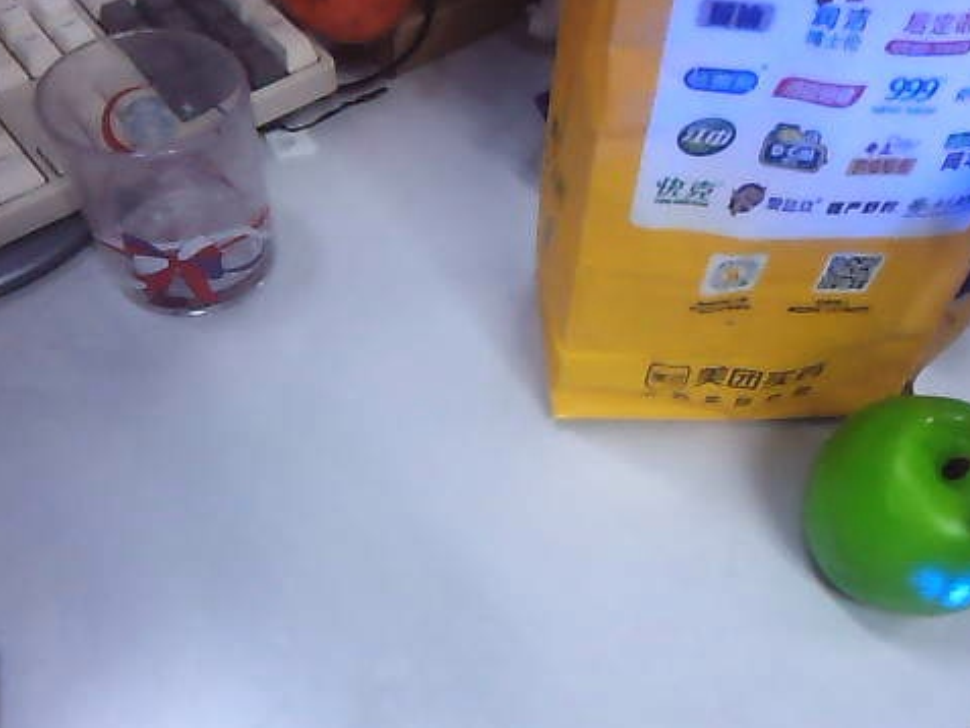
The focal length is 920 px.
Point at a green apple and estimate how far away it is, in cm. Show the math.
Location: (914, 480)
Endpoints: (892, 608), (950, 399)
Apparent size = sqrt((950 - 892)^2 + (608 - 399)^2) = 217 px
Actual size: about 7.7 cm
Distance = focal length * actual size / apparent size = 920 * 7.7 / 217 = 32.6 cm
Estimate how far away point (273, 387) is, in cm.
39.7
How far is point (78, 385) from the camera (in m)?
0.392
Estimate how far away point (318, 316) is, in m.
0.419
